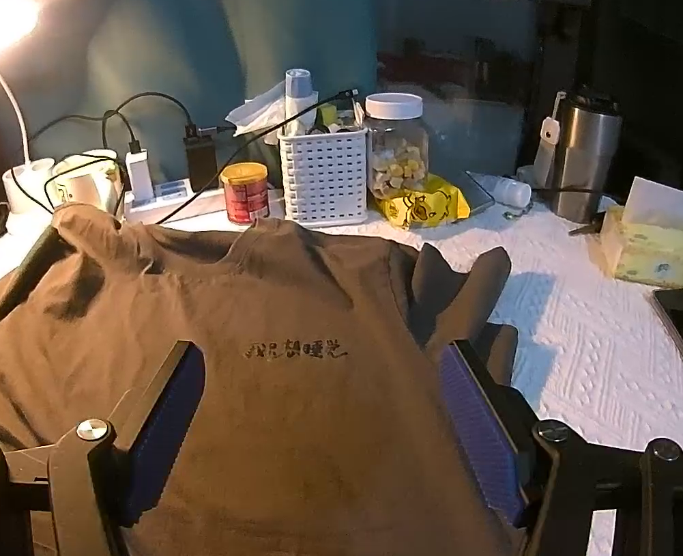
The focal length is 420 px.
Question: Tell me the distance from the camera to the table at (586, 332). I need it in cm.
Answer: 33.2 cm

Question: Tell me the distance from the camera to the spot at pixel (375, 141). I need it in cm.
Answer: 44.0 cm

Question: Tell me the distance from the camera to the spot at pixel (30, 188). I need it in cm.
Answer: 47.5 cm

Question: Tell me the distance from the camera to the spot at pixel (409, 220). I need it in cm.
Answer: 45.7 cm

